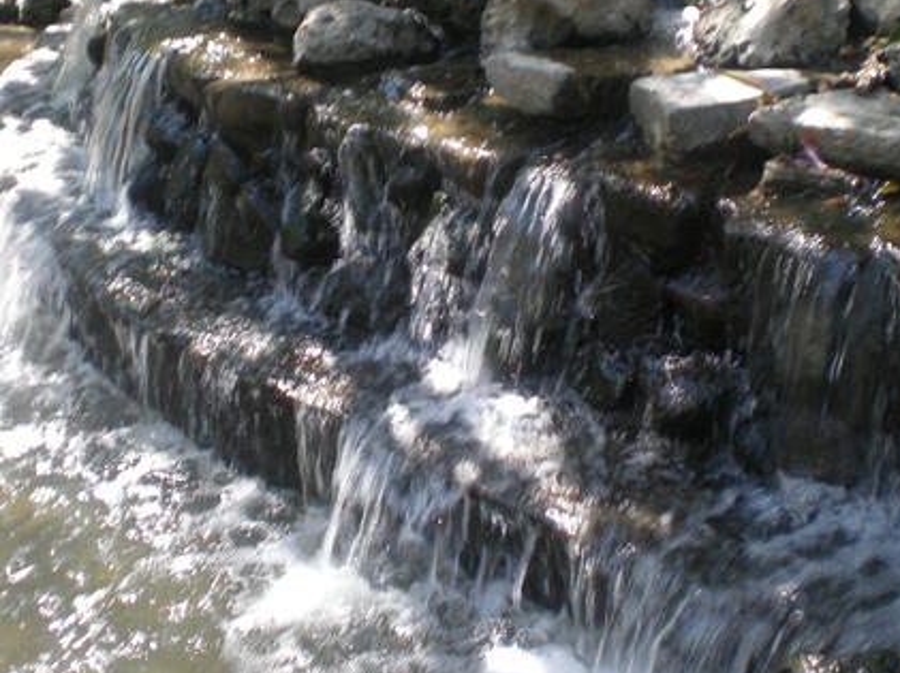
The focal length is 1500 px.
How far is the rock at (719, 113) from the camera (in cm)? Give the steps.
Edge pixels: (629, 106), (811, 88)
Real size ≈ 42.0 cm
Size in pixels = sqrt((811 - 629)^2 + (106 - 88)^2) = 183 px
Distance = focal length * real size / size in pixels = 1500 * 42.0 / 183 = 344.3 cm
